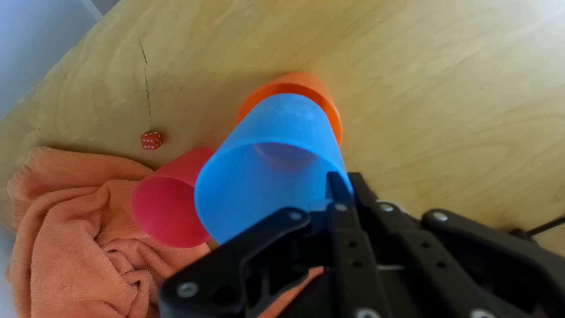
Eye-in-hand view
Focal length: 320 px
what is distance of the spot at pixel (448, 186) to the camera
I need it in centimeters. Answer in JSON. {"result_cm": 32.4}
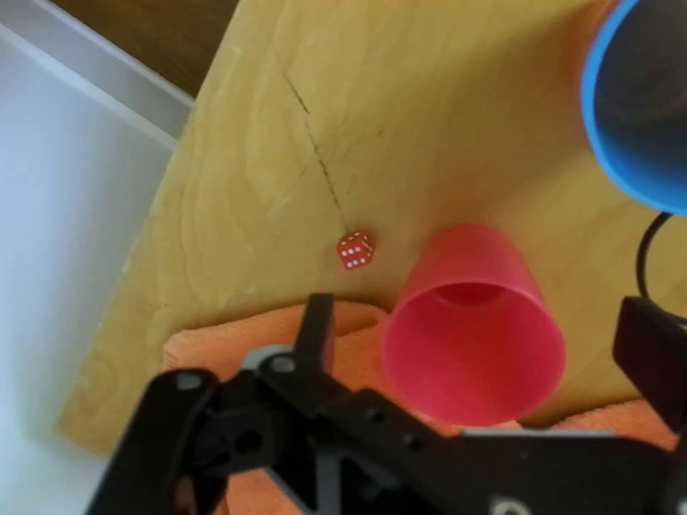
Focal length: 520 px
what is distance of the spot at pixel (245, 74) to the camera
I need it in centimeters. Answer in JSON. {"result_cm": 27.0}
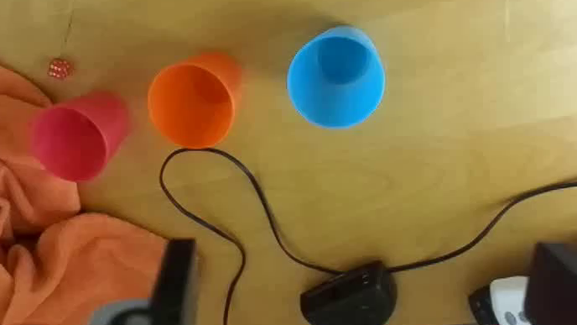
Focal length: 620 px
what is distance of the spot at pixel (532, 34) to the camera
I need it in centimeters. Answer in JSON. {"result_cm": 53.8}
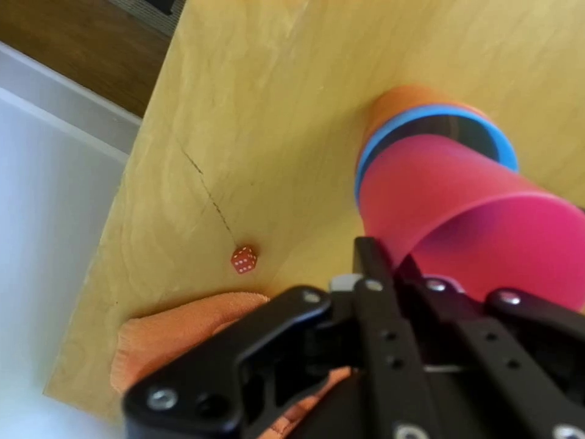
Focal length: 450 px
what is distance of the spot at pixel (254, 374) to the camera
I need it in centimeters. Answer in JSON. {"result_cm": 9.7}
